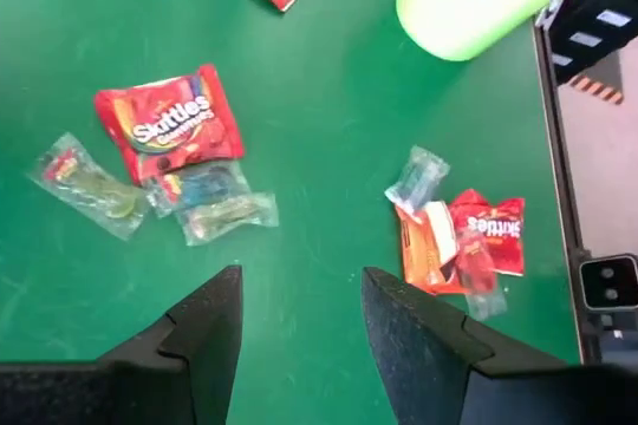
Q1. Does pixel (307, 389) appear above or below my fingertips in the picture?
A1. below

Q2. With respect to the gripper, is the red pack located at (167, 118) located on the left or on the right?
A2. left

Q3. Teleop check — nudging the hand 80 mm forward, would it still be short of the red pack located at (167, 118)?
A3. yes

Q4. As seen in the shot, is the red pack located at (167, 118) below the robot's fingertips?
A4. no

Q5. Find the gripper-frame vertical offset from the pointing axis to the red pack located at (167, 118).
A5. up 27 mm

